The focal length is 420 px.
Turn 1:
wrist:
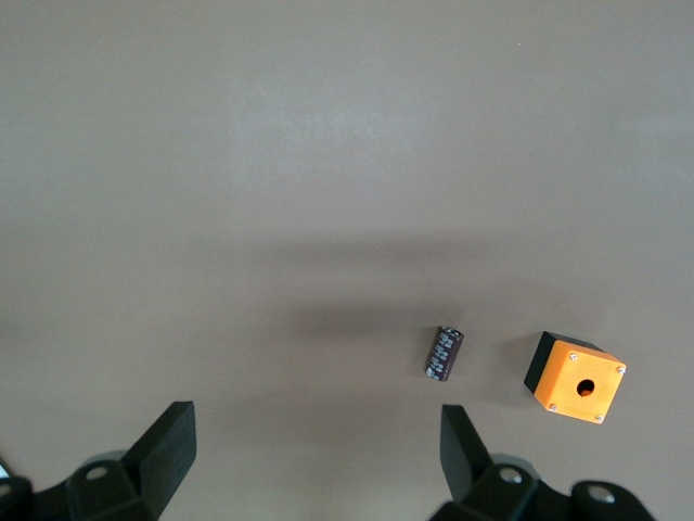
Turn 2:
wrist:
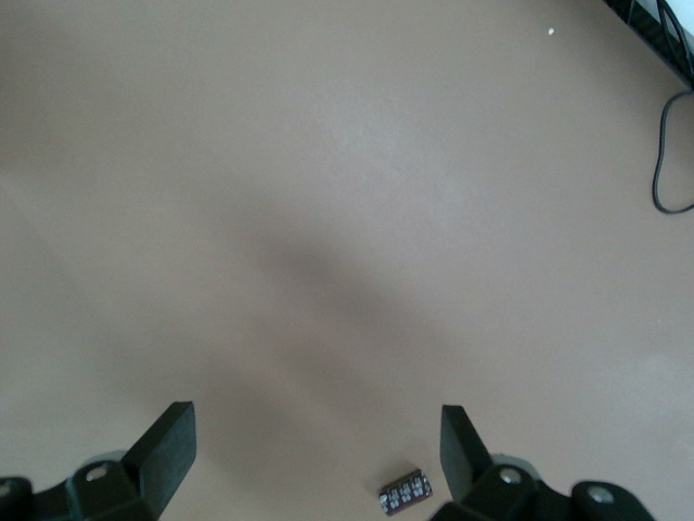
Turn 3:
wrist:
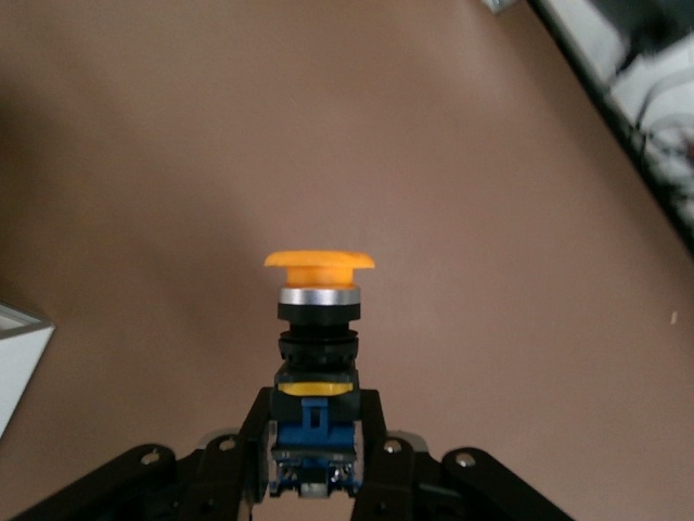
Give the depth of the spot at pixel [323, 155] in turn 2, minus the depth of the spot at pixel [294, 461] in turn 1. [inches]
-3.2 inches.
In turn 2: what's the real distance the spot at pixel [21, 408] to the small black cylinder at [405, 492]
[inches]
About 19.8 inches.
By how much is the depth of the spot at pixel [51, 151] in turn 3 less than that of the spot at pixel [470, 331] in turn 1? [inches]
4.0 inches.
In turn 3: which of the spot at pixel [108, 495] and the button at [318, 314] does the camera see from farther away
The button at [318, 314].
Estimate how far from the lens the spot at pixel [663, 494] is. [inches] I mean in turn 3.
About 18.9 inches.
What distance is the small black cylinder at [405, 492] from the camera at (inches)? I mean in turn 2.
About 19.9 inches.
